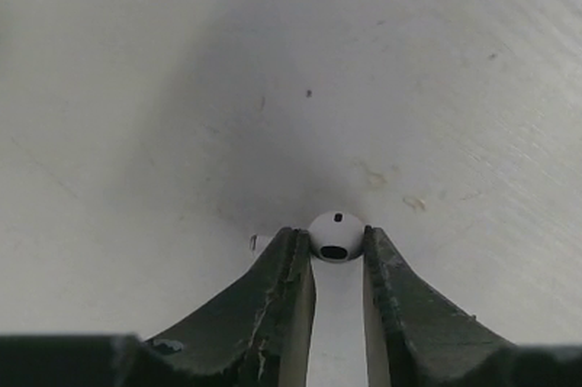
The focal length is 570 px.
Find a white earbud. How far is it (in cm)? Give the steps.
Pixel: (337, 231)
Edge pixels: (336, 212), (336, 261)
Size in the image = 261 - 212 = 49 px
True size ~ 1.3 cm
Distance = focal length * true size / size in the image = 570 * 1.3 / 49 = 15.1 cm
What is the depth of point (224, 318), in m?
0.086
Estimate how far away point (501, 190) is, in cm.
14.6
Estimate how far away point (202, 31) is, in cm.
13.6
